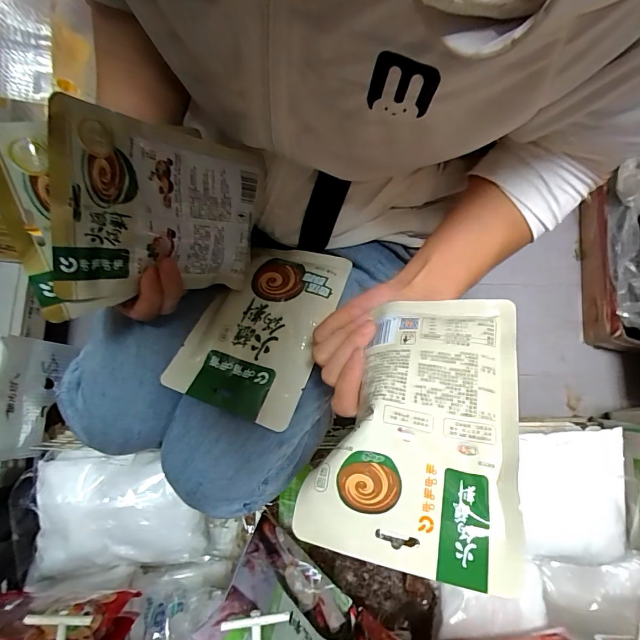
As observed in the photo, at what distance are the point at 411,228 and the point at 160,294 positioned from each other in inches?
9.50

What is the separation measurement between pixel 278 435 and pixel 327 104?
27.9 cm

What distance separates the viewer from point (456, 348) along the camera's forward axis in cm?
26.8

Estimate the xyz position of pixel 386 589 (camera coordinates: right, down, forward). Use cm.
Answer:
(8.8, 35.5, 52.1)

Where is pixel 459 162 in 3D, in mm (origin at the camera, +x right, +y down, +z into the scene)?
(134, -152, 380)

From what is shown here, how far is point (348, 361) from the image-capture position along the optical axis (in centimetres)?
28.8

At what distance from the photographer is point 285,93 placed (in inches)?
10.64

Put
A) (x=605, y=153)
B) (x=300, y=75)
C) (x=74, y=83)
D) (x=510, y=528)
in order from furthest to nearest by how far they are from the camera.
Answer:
(x=74, y=83)
(x=605, y=153)
(x=300, y=75)
(x=510, y=528)

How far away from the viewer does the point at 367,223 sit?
1.257ft

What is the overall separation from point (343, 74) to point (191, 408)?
302 millimetres

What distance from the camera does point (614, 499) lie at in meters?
0.541

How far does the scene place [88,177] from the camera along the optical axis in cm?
25.8

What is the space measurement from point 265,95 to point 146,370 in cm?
25.4

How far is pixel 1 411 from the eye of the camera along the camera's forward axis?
21.15 inches

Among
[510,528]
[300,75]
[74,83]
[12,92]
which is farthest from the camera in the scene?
[74,83]

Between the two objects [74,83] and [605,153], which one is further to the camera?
[74,83]

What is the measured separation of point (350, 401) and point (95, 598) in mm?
369

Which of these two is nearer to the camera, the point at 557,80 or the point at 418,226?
the point at 557,80

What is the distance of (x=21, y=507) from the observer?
0.532 metres

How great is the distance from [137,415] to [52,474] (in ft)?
0.932

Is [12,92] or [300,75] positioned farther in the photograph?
[12,92]

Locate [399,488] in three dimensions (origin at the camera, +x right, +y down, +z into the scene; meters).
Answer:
(0.046, 0.098, 0.229)

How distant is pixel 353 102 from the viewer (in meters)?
0.266
